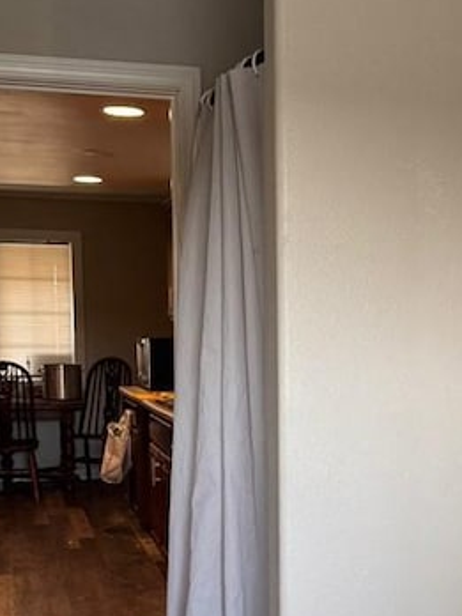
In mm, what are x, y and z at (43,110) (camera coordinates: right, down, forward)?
(-928, -972, 5554)

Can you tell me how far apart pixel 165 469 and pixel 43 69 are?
9.13 ft

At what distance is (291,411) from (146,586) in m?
3.42

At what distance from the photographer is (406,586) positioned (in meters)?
2.10

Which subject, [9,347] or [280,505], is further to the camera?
[9,347]

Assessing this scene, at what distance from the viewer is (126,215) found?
882cm

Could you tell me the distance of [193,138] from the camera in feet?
10.2

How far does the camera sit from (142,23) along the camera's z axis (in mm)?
3093

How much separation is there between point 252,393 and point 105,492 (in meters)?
5.80

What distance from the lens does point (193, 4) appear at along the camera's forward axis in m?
3.13

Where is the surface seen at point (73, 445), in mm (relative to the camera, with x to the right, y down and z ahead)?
(-1244, 1099, 8458)

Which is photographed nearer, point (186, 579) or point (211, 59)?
point (186, 579)

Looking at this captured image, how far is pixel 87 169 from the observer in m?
7.47

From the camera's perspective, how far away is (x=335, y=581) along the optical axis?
207 cm

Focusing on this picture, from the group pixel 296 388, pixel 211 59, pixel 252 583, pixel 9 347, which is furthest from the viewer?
pixel 9 347

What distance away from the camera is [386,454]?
2101mm

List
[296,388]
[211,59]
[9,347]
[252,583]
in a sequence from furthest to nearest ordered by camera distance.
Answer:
[9,347]
[211,59]
[252,583]
[296,388]

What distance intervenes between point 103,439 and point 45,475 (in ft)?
1.79

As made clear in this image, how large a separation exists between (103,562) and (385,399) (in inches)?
157

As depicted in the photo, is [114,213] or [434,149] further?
[114,213]

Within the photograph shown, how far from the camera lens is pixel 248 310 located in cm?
246

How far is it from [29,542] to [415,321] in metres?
4.68

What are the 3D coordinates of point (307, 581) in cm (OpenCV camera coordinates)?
(15, 54, 205)
